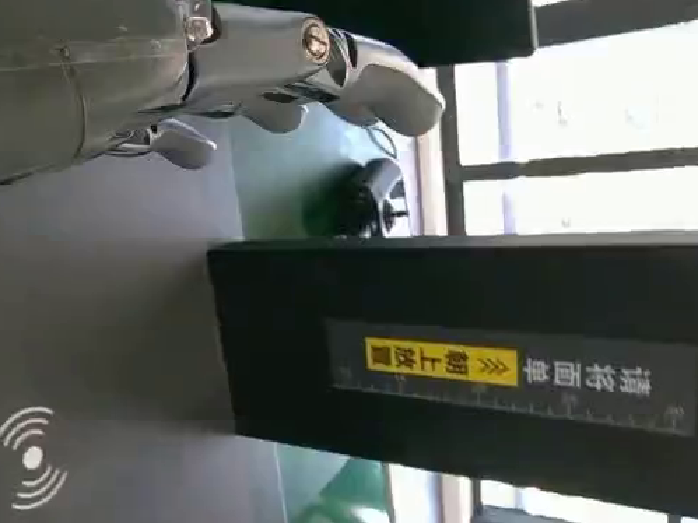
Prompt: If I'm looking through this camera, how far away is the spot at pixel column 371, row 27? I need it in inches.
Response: The camera is 18.5 in from the spot at pixel column 371, row 27.

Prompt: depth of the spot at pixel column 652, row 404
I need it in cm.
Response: 29.5 cm from the camera.

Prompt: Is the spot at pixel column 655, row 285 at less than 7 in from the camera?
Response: No

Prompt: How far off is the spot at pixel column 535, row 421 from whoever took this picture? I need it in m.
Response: About 0.323 m from the camera.

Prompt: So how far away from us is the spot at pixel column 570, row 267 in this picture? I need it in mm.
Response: The spot at pixel column 570, row 267 sits about 300 mm away.

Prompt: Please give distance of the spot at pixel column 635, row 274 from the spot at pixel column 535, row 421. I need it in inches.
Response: It's about 3.7 in.

